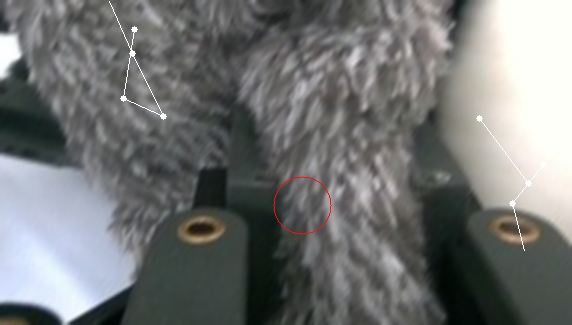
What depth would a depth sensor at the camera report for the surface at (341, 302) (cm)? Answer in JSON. {"answer_cm": 7.6}
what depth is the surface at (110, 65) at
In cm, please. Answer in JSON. {"answer_cm": 9.4}
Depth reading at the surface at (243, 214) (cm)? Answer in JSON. {"answer_cm": 8.1}
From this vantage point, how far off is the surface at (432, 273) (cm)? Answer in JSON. {"answer_cm": 8.1}
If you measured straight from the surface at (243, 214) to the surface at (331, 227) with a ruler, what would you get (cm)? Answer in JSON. {"answer_cm": 1.2}
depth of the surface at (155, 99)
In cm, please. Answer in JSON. {"answer_cm": 9.7}
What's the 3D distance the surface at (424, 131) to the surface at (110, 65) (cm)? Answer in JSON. {"answer_cm": 5.2}
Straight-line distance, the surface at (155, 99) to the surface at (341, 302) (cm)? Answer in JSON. {"answer_cm": 4.6}
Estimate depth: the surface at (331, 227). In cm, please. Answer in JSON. {"answer_cm": 7.7}
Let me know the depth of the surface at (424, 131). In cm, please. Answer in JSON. {"answer_cm": 9.2}
